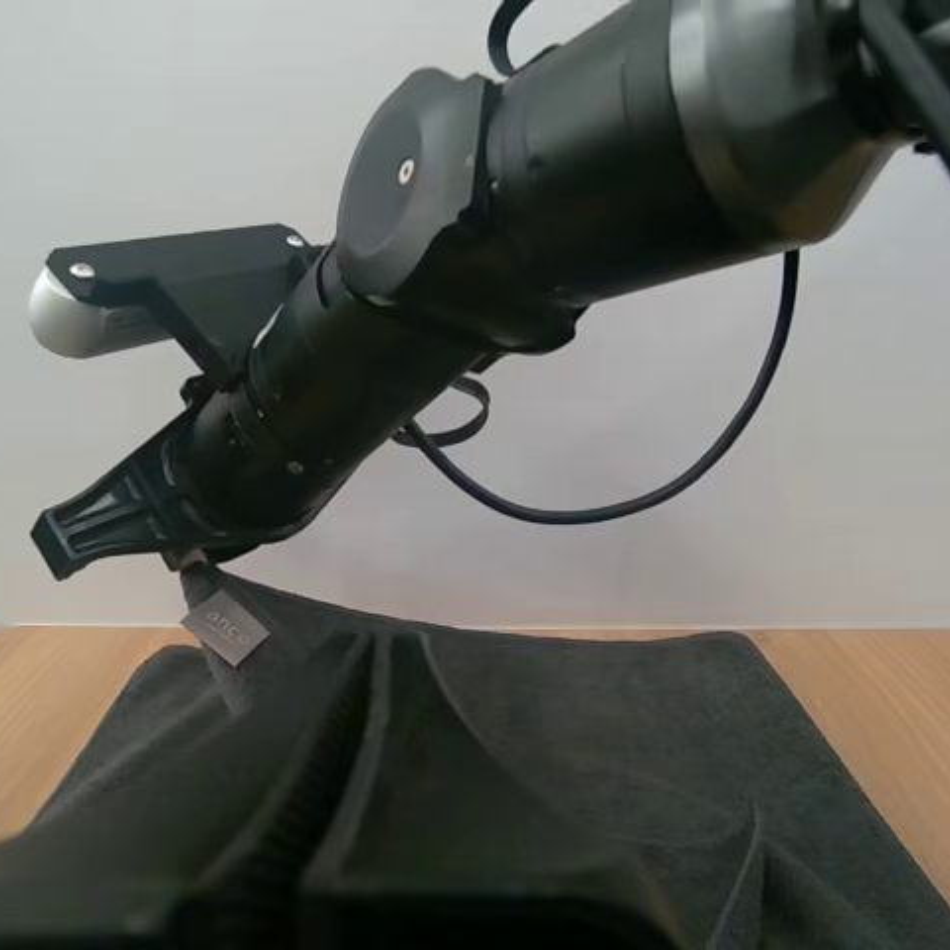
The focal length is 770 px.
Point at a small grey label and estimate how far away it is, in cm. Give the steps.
Location: (220, 622)
Endpoints: (201, 604), (250, 650)
Size in the image = √((250 - 201)² + (650 - 604)²) = 67 px
Physical size ≈ 2.9 cm
Distance from the camera = focal length · physical size / size in the image = 770 · 2.9 / 67 = 33.3 cm
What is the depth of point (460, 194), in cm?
17.9
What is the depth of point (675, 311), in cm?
44.2
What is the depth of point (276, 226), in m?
0.321
